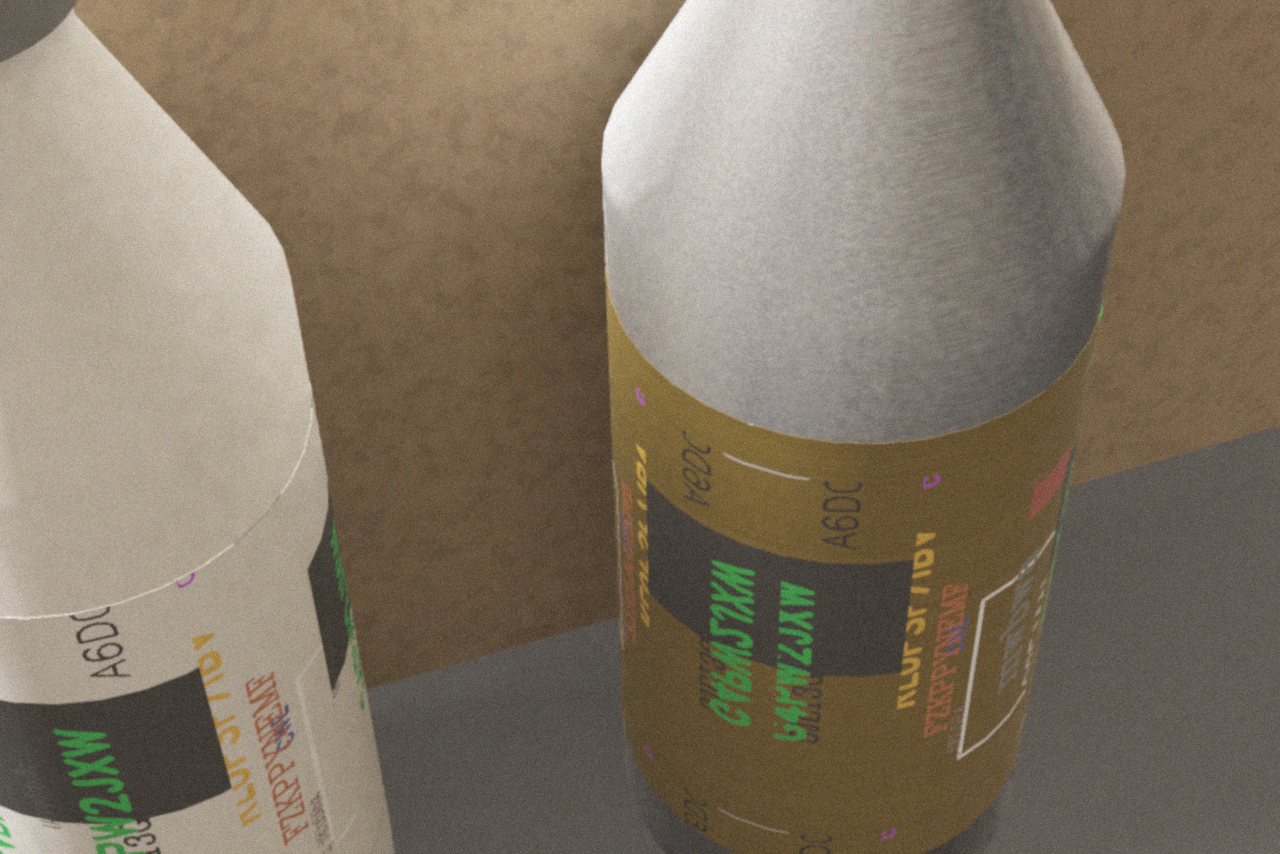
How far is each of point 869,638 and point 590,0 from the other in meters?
0.095

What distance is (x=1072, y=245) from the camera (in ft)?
0.862

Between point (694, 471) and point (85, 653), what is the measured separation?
0.265ft

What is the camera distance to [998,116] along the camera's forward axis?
0.252 m

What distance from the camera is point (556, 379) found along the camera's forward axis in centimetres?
34.8

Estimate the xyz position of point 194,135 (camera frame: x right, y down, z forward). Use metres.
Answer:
(-0.059, -0.039, 0.292)

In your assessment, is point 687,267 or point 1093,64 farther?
point 1093,64

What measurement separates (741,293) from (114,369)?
0.240 feet

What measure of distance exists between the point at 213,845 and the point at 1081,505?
0.190m

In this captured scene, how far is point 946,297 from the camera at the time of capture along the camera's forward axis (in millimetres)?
256

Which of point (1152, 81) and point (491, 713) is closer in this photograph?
point (1152, 81)

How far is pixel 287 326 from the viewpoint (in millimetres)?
257

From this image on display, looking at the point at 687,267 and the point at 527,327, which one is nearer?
the point at 687,267

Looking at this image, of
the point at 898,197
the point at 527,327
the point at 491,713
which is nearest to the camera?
the point at 898,197

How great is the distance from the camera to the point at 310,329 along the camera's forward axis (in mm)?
323

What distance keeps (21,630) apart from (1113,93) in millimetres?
190

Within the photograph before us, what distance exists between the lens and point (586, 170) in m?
0.319

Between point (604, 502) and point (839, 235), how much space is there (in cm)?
12.8

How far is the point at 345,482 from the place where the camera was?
348 mm

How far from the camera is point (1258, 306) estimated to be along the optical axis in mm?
398

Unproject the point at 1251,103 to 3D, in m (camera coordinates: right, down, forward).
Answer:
(0.100, -0.053, 0.359)

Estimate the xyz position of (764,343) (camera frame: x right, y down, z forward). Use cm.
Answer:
(1.5, -1.0, 26.2)

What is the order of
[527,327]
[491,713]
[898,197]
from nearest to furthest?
[898,197]
[527,327]
[491,713]
